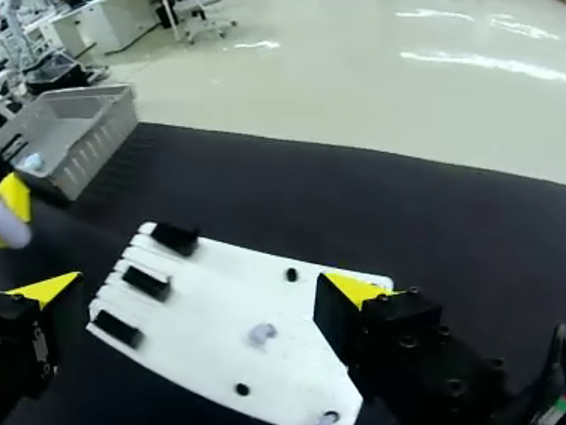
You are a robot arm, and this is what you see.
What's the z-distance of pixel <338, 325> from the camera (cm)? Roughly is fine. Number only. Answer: 10
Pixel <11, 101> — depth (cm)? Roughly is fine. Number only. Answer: 154
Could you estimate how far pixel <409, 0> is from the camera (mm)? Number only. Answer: 2728
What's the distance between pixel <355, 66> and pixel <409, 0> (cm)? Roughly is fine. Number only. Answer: 178
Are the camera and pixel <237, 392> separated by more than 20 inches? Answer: No
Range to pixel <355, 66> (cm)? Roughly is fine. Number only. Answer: 195
